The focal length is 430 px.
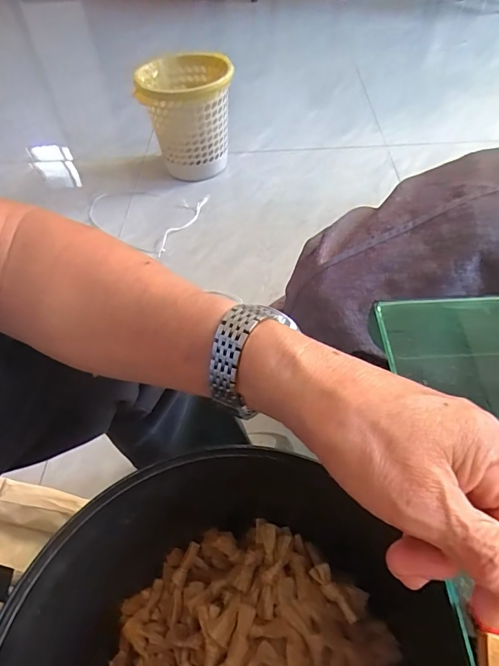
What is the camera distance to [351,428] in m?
0.181

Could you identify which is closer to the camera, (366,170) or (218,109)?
(218,109)

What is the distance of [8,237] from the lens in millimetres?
262

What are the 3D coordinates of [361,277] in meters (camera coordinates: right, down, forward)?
(0.162, -0.080, 0.624)

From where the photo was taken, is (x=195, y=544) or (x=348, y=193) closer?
(x=195, y=544)

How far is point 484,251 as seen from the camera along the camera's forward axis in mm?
562

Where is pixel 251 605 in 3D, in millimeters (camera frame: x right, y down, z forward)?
(2, 267, 420)

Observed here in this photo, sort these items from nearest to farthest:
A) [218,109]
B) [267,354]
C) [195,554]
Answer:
[267,354] → [195,554] → [218,109]

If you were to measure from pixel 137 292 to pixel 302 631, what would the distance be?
1.172 feet

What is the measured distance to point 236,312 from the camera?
0.223 m

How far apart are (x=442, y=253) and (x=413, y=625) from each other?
1.448 feet

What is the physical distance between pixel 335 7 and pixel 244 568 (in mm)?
2176

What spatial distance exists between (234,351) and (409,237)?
1.619ft

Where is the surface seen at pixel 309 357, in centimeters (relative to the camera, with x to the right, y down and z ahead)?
(2.9, 1.2, 20.3)

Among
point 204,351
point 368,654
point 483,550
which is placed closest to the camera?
point 483,550

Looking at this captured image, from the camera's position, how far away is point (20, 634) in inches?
12.03

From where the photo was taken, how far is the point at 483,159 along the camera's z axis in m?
0.707

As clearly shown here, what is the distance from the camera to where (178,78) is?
1.196 meters

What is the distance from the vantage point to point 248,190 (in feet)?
3.997

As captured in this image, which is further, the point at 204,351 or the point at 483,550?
the point at 204,351

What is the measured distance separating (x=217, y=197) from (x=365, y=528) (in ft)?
3.222

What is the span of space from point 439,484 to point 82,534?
29.6cm

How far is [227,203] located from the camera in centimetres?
117.6
